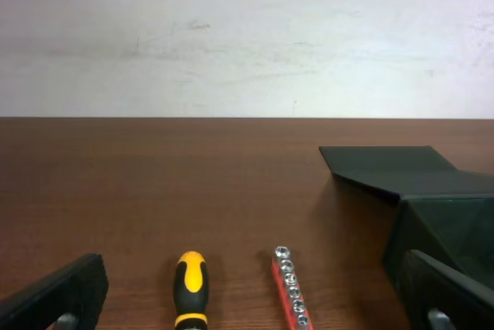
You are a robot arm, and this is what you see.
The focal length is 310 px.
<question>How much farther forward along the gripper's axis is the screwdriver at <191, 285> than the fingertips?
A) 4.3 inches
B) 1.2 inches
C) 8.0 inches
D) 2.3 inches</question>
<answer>A)</answer>
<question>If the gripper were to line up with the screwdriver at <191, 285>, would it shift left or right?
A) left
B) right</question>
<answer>A)</answer>
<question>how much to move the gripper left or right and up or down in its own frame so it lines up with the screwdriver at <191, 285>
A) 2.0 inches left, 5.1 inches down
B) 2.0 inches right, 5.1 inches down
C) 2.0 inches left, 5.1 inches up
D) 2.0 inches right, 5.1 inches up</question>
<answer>A)</answer>
